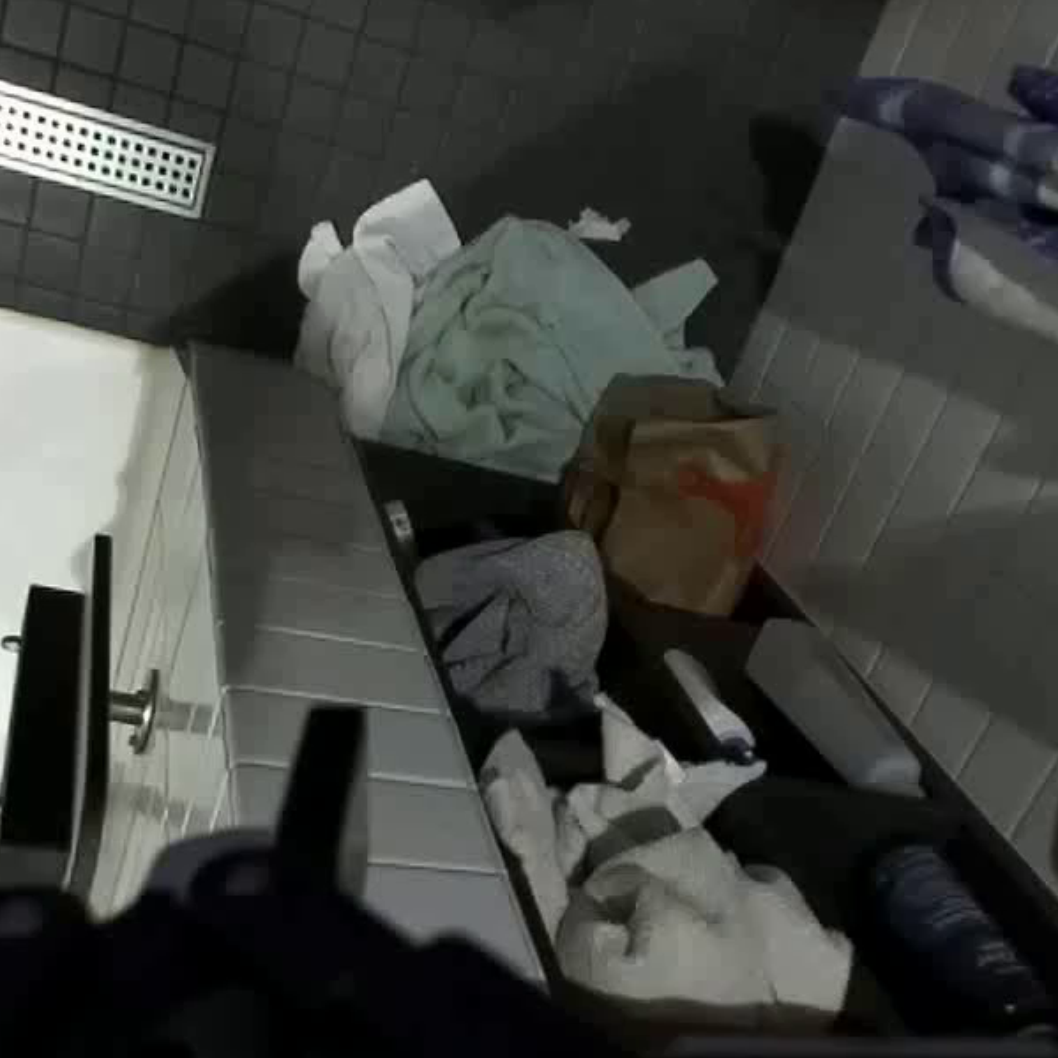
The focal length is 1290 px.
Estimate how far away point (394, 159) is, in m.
1.30
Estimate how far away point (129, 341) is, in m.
1.34
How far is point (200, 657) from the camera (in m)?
0.82
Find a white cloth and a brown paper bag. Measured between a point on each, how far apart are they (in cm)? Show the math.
White cloth: at (359, 279), depth ≈ 131.7 cm
Brown paper bag: at (672, 470), depth ≈ 121.6 cm
Difference in the image plane ≈ 36.7 cm
Depth difference = 131.7 − 121.6 = 10.1 cm
Distance = √(difference in the image plane² + depth difference²) = √(36.7² + 10.1²) = 38.1 cm
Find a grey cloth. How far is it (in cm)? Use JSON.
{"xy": [507, 589], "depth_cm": 104.6}
